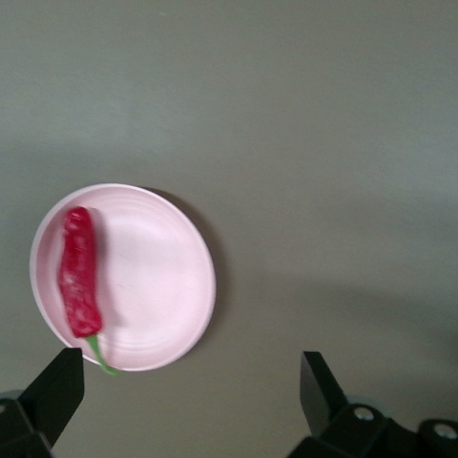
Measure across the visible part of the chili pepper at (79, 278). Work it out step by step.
Physical span ≈ 14.4 cm
Edges: (69, 210), (89, 343)
Apparent span = √((89 - 69)² + (343 - 210)²) = 134 px
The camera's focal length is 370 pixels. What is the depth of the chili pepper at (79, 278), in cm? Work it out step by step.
Distance = focal length × physical span / apparent span = 370 × 14.4 / 134 = 39.8 cm
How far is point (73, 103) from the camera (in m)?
0.379
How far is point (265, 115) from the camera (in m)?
0.348
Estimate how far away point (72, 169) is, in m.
0.391
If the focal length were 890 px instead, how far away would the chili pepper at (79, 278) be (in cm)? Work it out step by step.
Distance = focal length × physical span / apparent span = 890 × 14.4 / 134 = 95.6 cm
